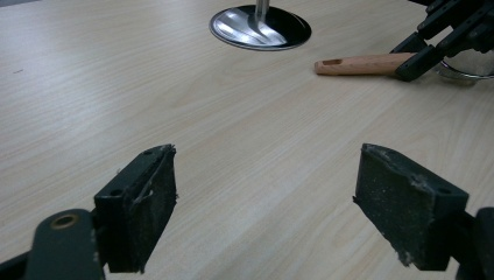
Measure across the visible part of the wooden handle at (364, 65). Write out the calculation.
Physical span ≈ 9.6 cm
Edges: (315, 69), (402, 63)
Apparent span = √((402 − 315)² + (69 − 63)²) = 87 px
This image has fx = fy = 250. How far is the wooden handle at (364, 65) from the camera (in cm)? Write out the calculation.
Depth = focal length × physical span / apparent span = 250 × 9.6 / 87 = 27.6 cm
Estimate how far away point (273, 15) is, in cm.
36.7
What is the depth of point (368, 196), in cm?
9.0
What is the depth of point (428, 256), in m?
0.066
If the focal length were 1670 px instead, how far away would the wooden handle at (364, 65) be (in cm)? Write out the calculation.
Depth = focal length × physical span / apparent span = 1670 × 9.6 / 87 = 184.3 cm
